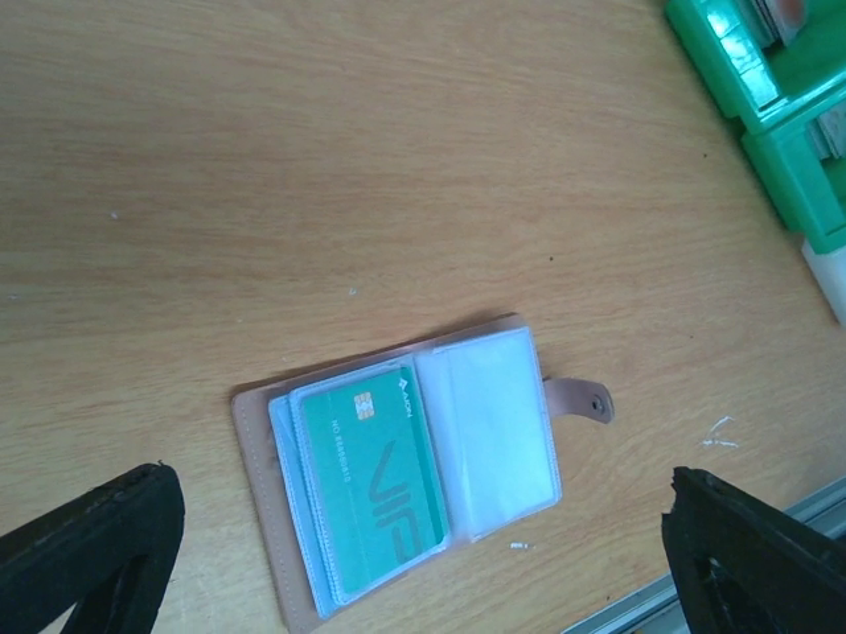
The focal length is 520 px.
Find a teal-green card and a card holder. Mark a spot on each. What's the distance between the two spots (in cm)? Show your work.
Teal-green card: pixel (377, 501), depth ≈ 22.6 cm
Card holder: pixel (480, 392), depth ≈ 24.8 cm
Difference across the image ≈ 6.5 cm
Depth difference = 24.8 - 22.6 = 2.2 cm
Total distance = sqrt(difference across the image^2 + depth difference^2) = sqrt(6.5^2 + 2.2^2) = 6.9 cm
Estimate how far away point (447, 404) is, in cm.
24.3
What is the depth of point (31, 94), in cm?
18.2
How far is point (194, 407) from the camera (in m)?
0.203
